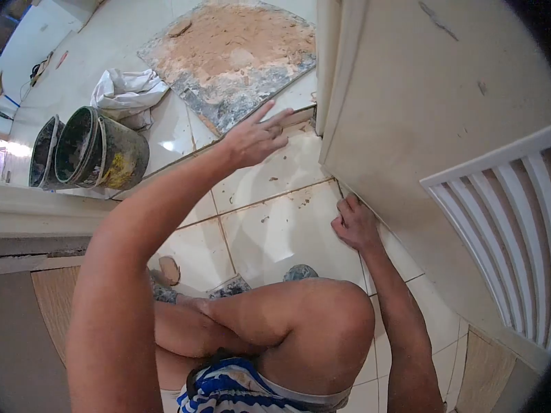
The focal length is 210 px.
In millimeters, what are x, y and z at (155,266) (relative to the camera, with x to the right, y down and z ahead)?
(-342, 170, 523)

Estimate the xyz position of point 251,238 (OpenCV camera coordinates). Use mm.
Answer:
(-56, 75, 501)

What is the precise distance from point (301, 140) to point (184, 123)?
29.2cm

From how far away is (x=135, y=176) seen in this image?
43.7cm

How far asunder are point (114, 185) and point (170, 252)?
23.9cm

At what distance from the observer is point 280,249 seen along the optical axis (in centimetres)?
49.1

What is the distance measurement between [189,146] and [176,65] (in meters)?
0.275

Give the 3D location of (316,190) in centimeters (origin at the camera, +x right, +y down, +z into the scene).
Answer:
(9.5, -3.7, 48.8)

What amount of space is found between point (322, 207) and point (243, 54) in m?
0.438

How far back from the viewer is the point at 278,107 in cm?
43.7

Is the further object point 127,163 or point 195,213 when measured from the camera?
point 195,213

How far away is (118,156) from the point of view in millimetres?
363

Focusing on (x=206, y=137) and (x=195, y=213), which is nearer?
(x=206, y=137)

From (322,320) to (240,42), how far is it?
0.645m

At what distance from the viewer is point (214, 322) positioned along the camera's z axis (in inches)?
15.54

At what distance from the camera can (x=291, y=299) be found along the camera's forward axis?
0.991 ft

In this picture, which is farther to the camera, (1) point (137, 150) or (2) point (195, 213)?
(2) point (195, 213)

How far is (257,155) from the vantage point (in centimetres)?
38.8

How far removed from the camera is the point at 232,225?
0.509m

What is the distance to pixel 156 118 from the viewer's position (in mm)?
475

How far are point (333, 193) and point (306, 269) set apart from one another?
18.7 cm
